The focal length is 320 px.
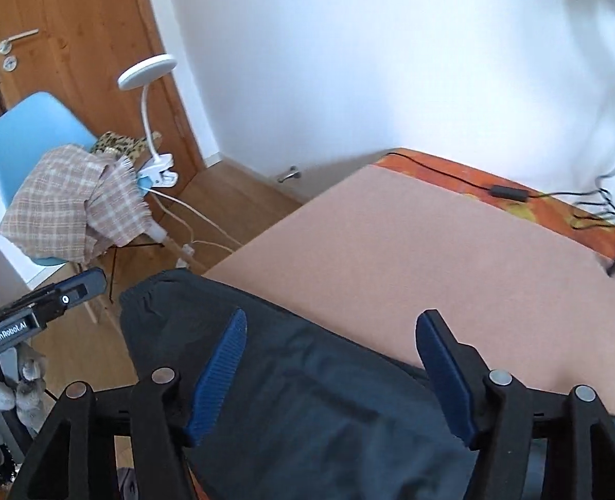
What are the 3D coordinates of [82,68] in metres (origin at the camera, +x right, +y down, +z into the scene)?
(-0.874, -0.663, 0.834)

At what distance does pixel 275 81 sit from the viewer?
85.7 centimetres

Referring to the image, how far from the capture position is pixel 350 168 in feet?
2.76

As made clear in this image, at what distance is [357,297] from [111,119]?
48.45 inches

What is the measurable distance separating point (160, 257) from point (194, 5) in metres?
1.00

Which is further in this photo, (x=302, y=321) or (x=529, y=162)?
(x=529, y=162)

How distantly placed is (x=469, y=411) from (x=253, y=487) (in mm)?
272

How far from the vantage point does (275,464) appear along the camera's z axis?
25.4cm

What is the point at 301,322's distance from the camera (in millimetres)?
366

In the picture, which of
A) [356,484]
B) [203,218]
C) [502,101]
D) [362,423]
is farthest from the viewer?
[203,218]

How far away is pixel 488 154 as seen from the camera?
19.25 inches

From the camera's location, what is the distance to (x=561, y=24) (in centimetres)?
24.4

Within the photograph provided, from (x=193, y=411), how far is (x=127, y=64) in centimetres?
145.0

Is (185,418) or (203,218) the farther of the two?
(203,218)

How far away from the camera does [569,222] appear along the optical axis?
369mm

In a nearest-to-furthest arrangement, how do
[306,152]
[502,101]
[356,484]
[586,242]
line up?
[356,484] → [586,242] → [502,101] → [306,152]

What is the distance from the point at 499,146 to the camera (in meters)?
0.46

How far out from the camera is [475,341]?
300mm

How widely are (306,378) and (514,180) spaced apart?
474mm

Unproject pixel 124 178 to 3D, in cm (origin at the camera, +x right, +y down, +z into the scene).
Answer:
(-39.2, -14.4, 58.7)

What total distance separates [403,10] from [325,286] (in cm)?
48.9

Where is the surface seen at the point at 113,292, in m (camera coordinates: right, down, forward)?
(-0.740, 0.168, 1.048)

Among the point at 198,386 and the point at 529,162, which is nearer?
the point at 198,386
